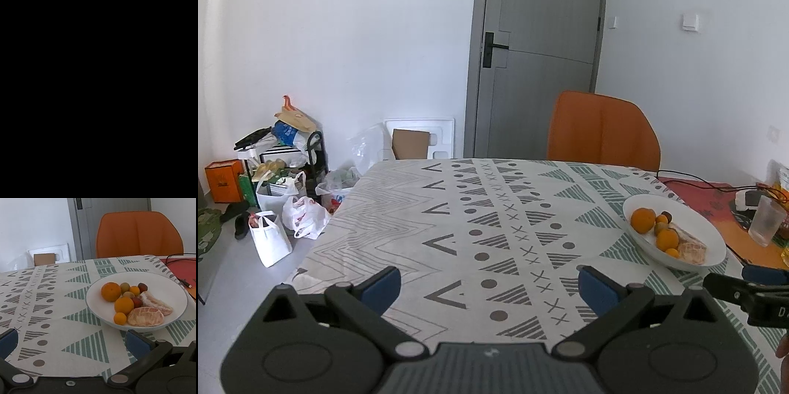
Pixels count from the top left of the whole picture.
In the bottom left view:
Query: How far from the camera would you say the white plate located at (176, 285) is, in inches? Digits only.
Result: 13.6
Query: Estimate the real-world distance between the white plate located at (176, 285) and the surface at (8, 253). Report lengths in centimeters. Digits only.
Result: 190.9
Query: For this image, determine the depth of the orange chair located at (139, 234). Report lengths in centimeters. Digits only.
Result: 84.7
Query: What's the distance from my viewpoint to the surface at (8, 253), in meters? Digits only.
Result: 1.737
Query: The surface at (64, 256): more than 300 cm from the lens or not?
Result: no
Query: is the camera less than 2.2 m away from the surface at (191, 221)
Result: yes
